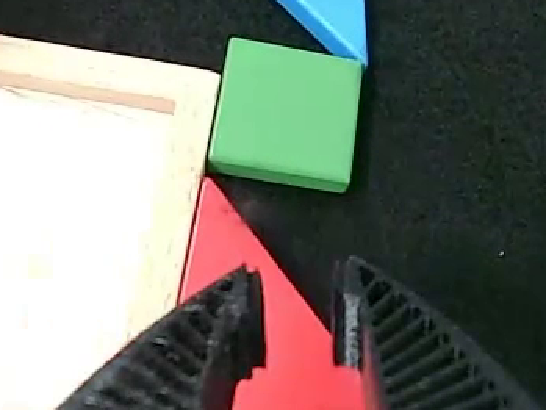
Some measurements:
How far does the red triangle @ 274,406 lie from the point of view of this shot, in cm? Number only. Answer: 15.8
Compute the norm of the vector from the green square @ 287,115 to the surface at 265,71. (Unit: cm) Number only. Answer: 1.3
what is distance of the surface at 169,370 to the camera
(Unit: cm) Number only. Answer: 10.1
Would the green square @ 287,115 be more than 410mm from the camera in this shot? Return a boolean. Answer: False
